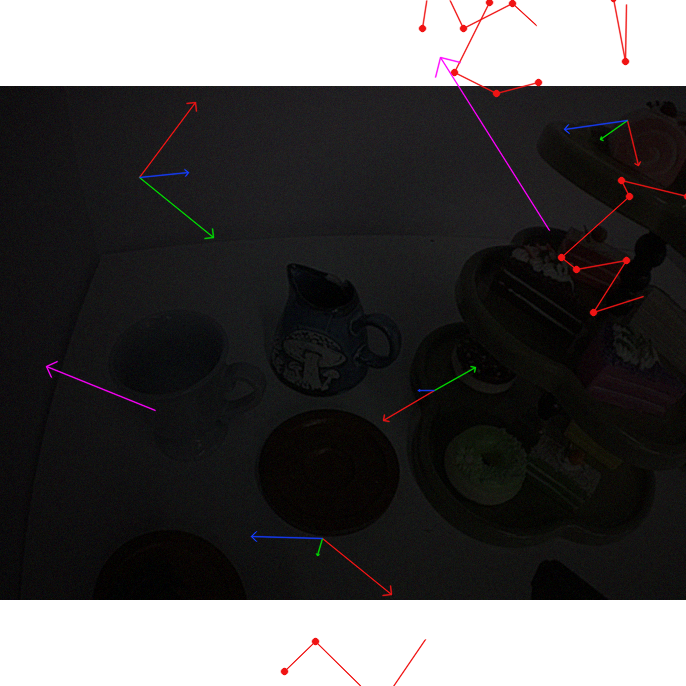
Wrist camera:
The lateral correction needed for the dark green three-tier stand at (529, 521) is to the right.
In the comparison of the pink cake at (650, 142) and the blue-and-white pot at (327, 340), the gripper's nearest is the blue-and-white pot.
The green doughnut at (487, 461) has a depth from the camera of 12.8 inches.
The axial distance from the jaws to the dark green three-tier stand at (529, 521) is 6.5 inches.
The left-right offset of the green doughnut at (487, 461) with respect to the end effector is 4.2 inches to the right.
